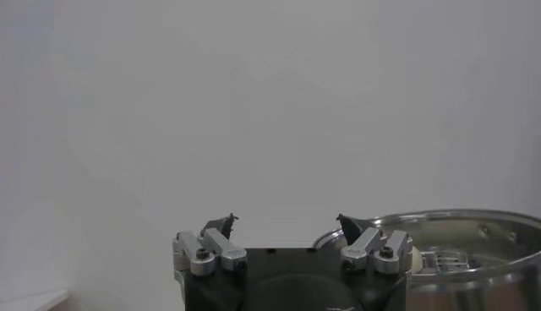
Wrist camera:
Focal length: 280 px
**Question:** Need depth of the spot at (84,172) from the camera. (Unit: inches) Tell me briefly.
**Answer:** It's about 26.9 inches away.

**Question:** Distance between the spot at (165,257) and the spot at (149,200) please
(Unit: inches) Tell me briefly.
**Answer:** ~5.8 inches

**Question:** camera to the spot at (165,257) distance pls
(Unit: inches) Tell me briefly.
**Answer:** Roughly 27.3 inches from the viewpoint.

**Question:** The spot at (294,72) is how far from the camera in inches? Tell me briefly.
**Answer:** About 28.3 inches.

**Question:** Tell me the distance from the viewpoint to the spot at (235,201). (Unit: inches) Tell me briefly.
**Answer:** It's 27.7 inches away.

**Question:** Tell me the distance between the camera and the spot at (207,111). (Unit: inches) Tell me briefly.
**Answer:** 27.6 inches or so.

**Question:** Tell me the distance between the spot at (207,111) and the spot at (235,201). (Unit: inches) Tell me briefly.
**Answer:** About 9.4 inches, straight-line.

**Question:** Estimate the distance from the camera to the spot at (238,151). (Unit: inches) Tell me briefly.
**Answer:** About 27.8 inches.

